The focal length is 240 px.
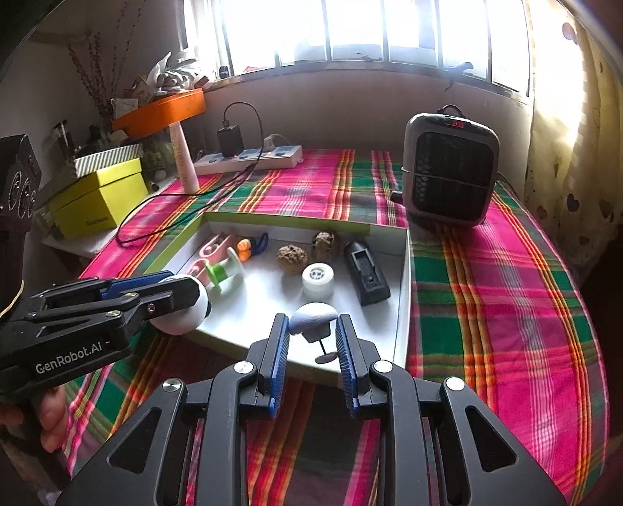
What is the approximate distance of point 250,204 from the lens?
0.343 metres

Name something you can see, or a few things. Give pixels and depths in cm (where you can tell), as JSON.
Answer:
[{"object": "yellow box", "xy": [97, 198]}, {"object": "orange tray", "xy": [159, 111], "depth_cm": 40.7}]

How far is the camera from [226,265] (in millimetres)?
214

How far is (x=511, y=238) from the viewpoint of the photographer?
9.48 inches

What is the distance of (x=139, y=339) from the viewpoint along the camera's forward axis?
7.37 inches

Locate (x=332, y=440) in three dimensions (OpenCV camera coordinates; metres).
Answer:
(0.015, 0.115, 0.122)

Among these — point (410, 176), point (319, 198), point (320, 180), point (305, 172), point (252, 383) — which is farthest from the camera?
point (305, 172)

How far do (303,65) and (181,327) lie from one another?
2.048 ft

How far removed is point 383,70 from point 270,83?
28.8 centimetres

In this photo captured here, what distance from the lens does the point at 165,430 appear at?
45mm

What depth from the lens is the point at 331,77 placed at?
0.455 m

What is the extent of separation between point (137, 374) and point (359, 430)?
0.633 feet

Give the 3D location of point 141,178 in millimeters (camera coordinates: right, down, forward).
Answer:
(-401, -198, 447)

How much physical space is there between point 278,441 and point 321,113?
0.632 meters

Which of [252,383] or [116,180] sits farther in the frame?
[116,180]

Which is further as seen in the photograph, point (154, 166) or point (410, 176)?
point (154, 166)

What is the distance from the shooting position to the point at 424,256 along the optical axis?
0.764 ft

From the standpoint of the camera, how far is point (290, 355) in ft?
0.558
